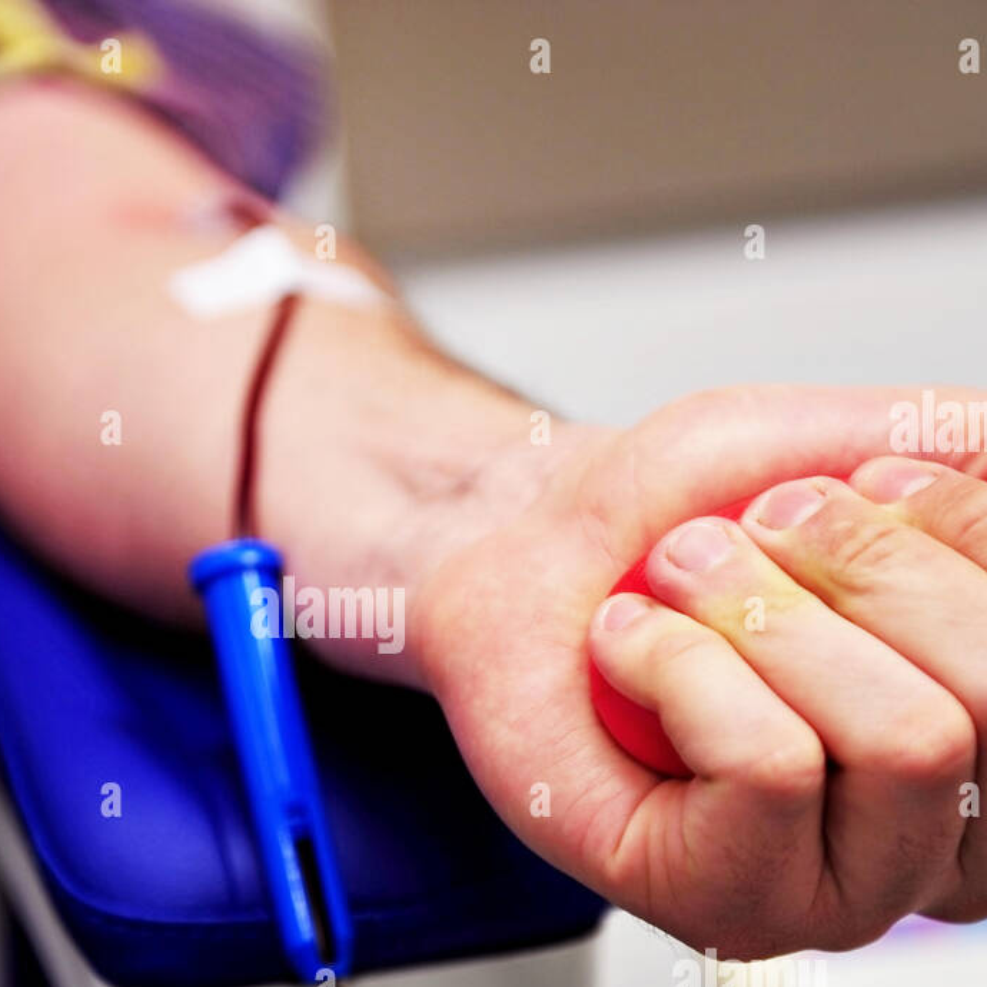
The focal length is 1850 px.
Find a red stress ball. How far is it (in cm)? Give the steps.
Position in the image: (631, 714)
Edge pixels: (631, 755), (713, 514)
Apparent span = √((713 − 631)² + (755 − 514)²) = 255 px
True span ≈ 3.7 cm
Distance = focal length × true span / apparent span = 1850 × 3.7 / 255 = 26.8 cm
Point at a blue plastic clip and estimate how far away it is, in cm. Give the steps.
Position in the image: (276, 751)
Edge pixels: (228, 544), (321, 979)
Apparent span = √((321 − 228)² + (979 − 544)²) = 445 px
True span ≈ 7.5 cm
Distance = focal length × true span / apparent span = 1850 × 7.5 / 445 = 31.2 cm
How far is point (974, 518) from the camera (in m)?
0.27
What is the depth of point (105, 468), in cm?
37.1
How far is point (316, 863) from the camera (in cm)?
31.2
